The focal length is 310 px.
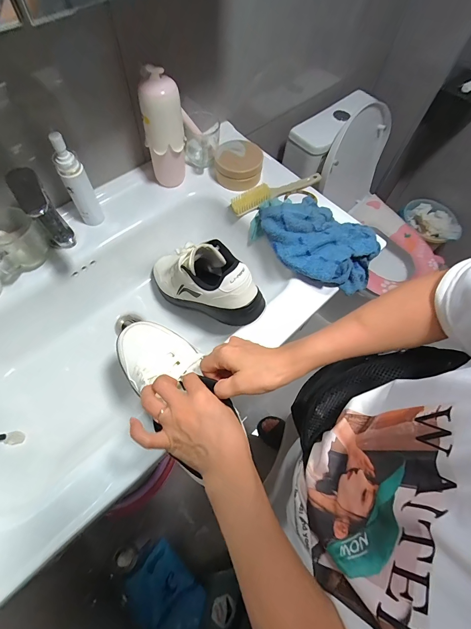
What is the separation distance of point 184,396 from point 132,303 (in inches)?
16.35

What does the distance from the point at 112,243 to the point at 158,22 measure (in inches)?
17.97

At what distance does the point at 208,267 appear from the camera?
632mm

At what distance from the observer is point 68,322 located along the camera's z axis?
2.067 ft

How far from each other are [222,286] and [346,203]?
1030 millimetres

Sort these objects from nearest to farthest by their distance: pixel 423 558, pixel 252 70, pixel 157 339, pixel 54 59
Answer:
pixel 423 558 < pixel 157 339 < pixel 54 59 < pixel 252 70

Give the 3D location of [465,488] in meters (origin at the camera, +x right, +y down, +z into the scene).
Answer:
(0.149, 0.113, 0.200)

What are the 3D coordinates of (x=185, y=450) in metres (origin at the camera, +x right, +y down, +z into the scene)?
(-0.051, 0.140, 0.317)

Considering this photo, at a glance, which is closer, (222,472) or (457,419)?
(457,419)

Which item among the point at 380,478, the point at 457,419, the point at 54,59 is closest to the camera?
the point at 457,419

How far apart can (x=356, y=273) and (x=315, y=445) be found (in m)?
0.340

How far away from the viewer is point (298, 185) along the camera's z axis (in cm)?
69.6

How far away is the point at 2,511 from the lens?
0.422m

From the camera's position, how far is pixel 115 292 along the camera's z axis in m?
0.675

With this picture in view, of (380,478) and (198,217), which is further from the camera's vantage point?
(198,217)

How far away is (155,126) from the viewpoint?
566mm

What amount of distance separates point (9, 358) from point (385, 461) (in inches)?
24.48

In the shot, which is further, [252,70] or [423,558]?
[252,70]

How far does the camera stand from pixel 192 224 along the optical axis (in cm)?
69.3

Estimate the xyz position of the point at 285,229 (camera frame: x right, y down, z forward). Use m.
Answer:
(0.095, -0.163, 0.590)

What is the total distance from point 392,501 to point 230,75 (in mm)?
943

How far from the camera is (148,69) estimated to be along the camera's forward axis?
0.515 meters

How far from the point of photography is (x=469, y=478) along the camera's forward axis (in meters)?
0.200
